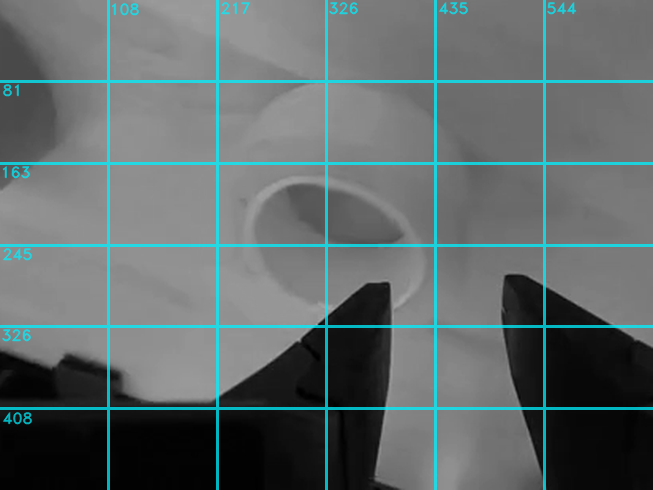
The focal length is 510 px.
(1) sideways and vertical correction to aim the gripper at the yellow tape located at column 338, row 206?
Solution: Left 26 mm; up 7 mm
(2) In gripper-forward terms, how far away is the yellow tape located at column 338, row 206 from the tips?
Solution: 36 mm
